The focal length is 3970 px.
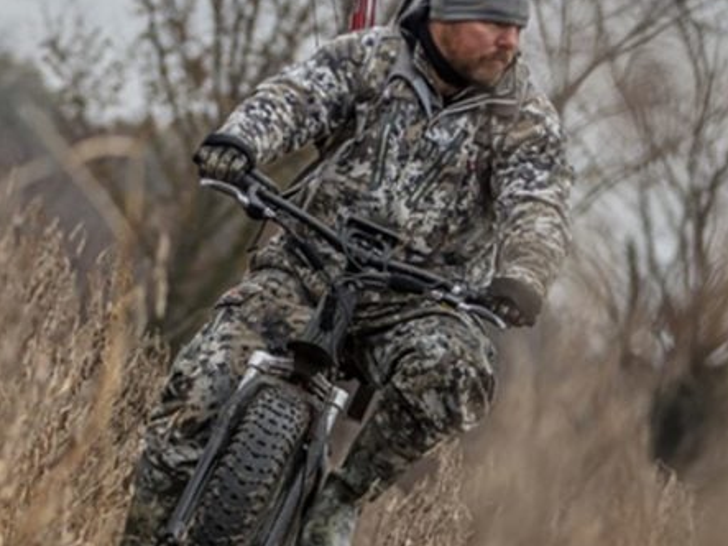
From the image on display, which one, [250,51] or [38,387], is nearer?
[38,387]

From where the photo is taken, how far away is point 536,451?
43.7 ft

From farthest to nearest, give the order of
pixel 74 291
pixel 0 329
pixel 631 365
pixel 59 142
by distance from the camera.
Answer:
pixel 631 365 > pixel 74 291 > pixel 0 329 > pixel 59 142

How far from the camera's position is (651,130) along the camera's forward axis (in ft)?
137

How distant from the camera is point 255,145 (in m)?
9.62

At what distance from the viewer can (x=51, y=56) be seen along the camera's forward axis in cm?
3431

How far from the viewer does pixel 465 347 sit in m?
9.61

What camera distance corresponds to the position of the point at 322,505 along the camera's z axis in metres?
9.87

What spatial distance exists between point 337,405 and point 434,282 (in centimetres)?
45

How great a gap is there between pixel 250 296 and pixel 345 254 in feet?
1.69

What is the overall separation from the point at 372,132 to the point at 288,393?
126 cm

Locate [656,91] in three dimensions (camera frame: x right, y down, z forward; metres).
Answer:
(3.05, -1.89, 41.45)

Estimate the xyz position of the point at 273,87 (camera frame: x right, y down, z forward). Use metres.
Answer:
(-0.23, -0.47, 10.11)

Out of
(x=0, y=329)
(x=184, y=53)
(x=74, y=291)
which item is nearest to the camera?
(x=0, y=329)

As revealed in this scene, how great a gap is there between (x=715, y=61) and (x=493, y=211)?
31340mm

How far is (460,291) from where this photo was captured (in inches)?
367

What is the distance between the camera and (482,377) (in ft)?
31.7

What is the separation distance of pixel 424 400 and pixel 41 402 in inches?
39.9

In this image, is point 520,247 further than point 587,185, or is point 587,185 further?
point 587,185

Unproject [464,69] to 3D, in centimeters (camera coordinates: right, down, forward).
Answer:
(26, -53, 1032)

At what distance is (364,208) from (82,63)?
2397 cm

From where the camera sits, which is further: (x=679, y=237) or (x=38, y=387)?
(x=679, y=237)

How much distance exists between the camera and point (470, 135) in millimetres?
10302
